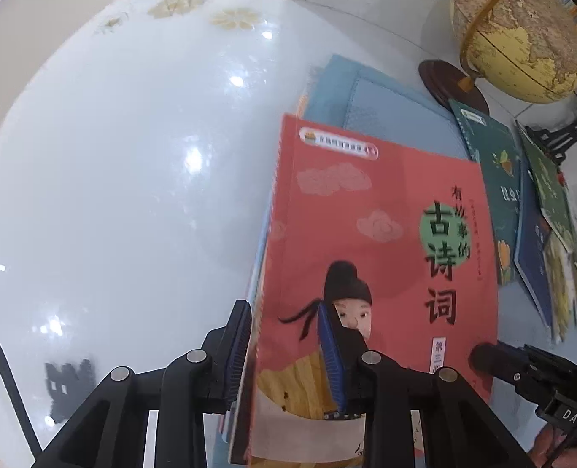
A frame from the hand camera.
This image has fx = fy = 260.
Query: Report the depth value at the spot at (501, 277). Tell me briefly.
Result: The z-distance from the camera to the spot at (501, 277) is 20.3 cm.
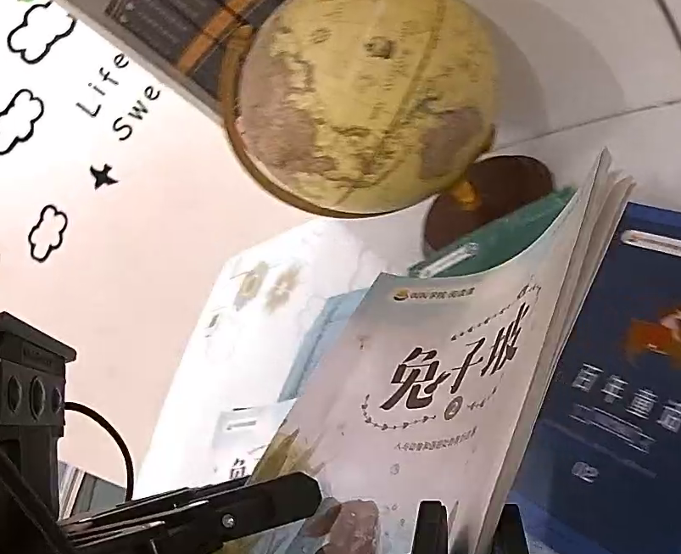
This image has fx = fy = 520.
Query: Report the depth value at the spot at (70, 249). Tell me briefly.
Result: The z-distance from the camera to the spot at (70, 249) is 155.3 cm.
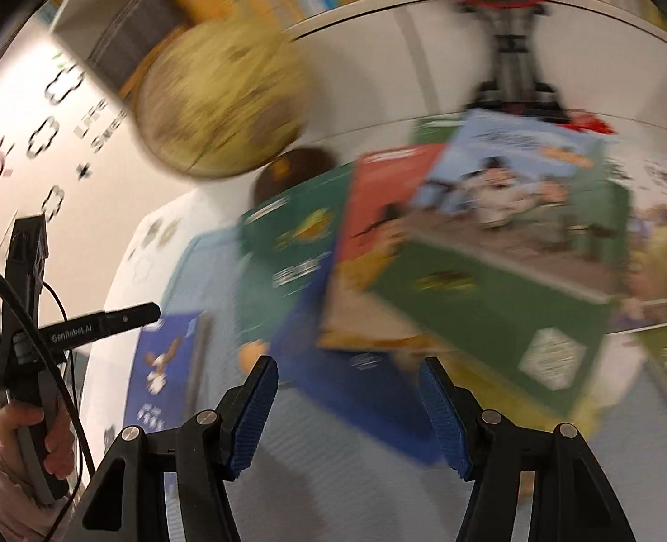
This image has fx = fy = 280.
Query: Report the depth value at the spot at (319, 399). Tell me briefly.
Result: The z-distance from the camera to the spot at (319, 399) is 19.4 cm.
